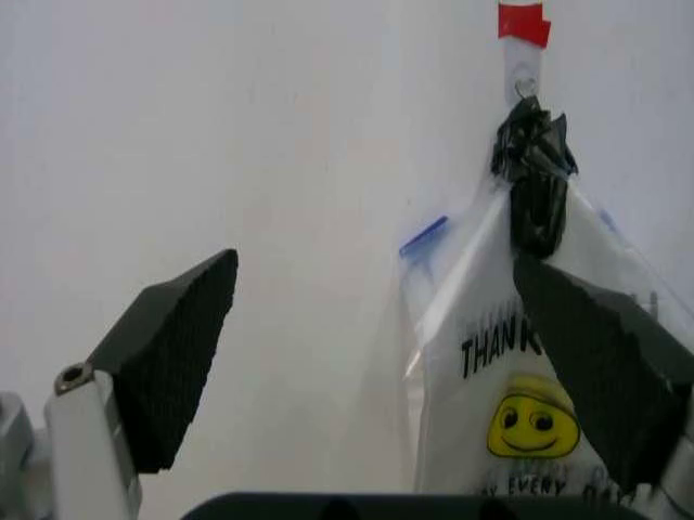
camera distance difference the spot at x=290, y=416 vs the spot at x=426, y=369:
7.8 cm.
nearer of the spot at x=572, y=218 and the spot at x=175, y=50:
The spot at x=175, y=50.
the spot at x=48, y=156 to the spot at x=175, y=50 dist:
13.5 cm.
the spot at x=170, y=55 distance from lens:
32.0 cm.
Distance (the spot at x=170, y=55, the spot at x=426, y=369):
31.3 cm.
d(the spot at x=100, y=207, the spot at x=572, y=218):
47.0 cm.
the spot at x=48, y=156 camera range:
31.6 cm.
